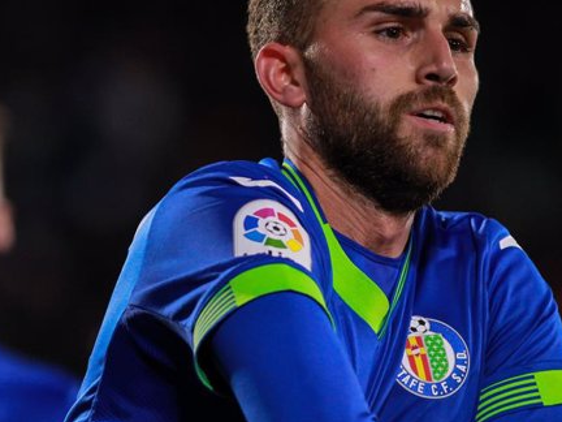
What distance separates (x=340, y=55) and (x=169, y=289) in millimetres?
906

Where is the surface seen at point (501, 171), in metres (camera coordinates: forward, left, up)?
(19.74, -1.65, 0.30)

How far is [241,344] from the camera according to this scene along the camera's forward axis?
14.8ft

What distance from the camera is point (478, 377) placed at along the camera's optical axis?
559 centimetres

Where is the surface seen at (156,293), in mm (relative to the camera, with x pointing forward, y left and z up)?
(4992, 234, -156)

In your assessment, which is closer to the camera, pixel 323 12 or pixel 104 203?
pixel 323 12

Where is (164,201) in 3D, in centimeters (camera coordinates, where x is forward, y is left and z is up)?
(525, 23, 2)

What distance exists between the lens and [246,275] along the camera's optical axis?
462 cm

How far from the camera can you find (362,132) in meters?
5.57

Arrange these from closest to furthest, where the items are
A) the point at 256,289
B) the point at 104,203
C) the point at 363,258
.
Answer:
the point at 256,289 < the point at 363,258 < the point at 104,203

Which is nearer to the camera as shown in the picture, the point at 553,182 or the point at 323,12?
the point at 323,12

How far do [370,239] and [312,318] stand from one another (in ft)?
3.92

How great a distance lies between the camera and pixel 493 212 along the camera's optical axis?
18912 millimetres

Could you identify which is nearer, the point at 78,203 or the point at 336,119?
the point at 336,119

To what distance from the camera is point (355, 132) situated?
5594 mm

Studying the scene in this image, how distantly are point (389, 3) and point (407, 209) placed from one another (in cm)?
51

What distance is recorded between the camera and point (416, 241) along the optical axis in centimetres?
598

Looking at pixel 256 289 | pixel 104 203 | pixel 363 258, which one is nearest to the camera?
pixel 256 289

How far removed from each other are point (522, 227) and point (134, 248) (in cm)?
1391

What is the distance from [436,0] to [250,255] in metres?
1.11

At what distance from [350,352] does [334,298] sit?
13 centimetres

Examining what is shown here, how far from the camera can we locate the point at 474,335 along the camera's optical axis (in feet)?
18.4

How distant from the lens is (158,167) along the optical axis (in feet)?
62.5
